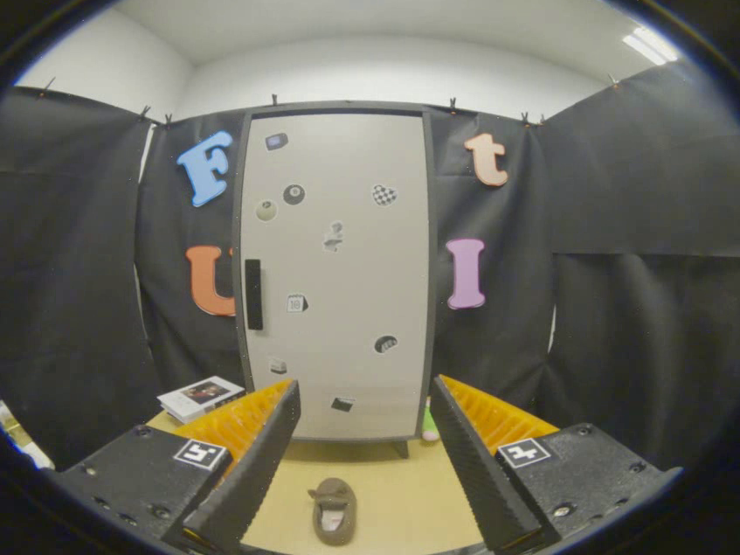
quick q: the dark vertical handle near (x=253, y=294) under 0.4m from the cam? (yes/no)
No.
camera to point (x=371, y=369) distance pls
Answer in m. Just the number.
0.572
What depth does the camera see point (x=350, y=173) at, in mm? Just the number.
534
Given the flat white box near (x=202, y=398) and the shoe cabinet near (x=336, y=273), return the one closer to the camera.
shoe cabinet
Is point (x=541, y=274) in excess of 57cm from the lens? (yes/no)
Yes.
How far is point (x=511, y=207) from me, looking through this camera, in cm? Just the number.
105.6
